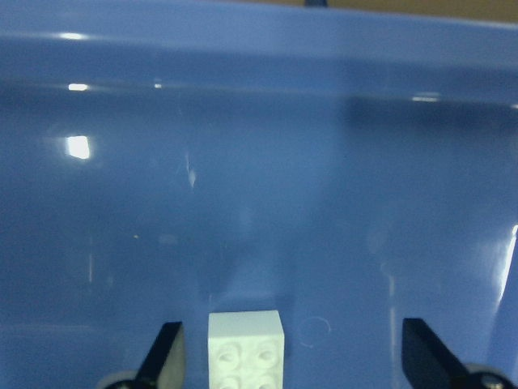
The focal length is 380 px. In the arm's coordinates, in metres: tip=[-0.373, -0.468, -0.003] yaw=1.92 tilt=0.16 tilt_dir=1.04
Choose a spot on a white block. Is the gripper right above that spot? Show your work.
White block: pixel (245, 339)
Going straight down, the gripper lands at: (287, 320)
Gap right in the image ≈ -0.019 m
Gap up in the image ≈ 0.005 m, after correcting for the viewing angle (in raw pixels, the point is below the landing spot)
Image right, in the arm's axes = (cos(yaw), sin(yaw)) = (cos(1.92), sin(1.92)) = (-0.342, 0.940)
Image up, in the arm's axes = (-sin(yaw), cos(yaw)) = (-0.940, -0.342)
Move = gap right × image right + gap up × image up = -0.019 × (-0.342, 0.940) + 0.005 × (-0.940, -0.342) = (0.002, -0.020) m
New position = tip + move = (-0.373, -0.468) + (0.002, -0.020) = (-0.371, -0.488) m
Distance to move = √(0.002² + (-0.020)²) = 0.02010 m
Lined up (within 0.02 m)? 0.02010 ≥ 0.02, so no
